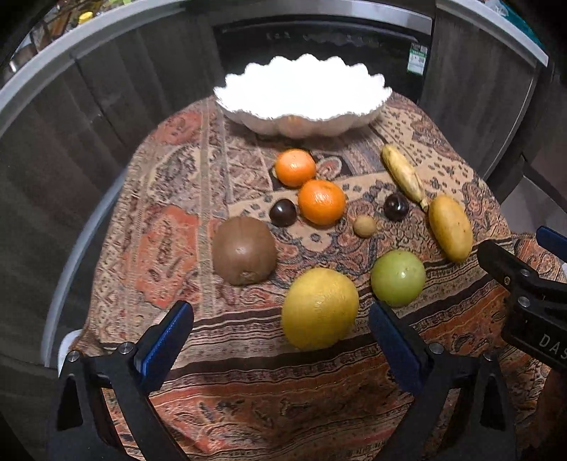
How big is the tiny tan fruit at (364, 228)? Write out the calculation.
Real size ≈ 2.2 cm
Edges: (364, 215), (364, 238)
Apparent size = 238 - 215 = 23 px
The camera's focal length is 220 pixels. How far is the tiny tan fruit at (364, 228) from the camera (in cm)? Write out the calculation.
Distance = focal length · real size / apparent size = 220 · 2.2 / 23 = 21.0 cm
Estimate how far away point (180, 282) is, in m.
0.208
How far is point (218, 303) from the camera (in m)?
0.194
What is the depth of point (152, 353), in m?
0.066
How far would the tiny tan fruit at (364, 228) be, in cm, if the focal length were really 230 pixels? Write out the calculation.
Distance = focal length · real size / apparent size = 230 · 2.2 / 23 = 22.0 cm
